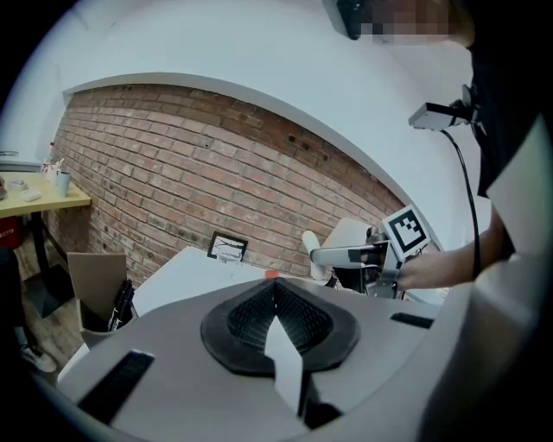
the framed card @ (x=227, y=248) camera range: 52.8 centimetres.
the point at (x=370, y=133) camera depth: 48.7 centimetres.
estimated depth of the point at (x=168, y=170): 45.3 centimetres.
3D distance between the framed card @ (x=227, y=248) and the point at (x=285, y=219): 28.5 centimetres.
